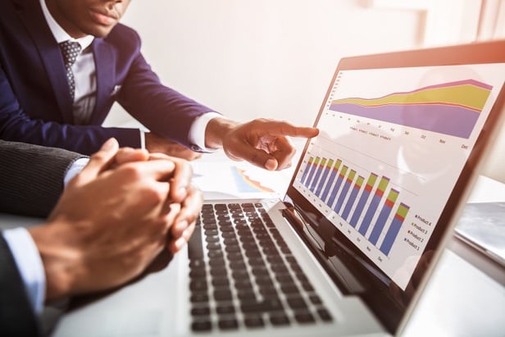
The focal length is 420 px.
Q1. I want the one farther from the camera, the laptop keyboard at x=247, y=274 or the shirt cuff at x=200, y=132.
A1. the shirt cuff

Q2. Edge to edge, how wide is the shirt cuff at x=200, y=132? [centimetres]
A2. ~9.5 centimeters

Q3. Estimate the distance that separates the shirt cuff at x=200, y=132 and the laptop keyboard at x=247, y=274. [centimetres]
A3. ~58.7 centimeters

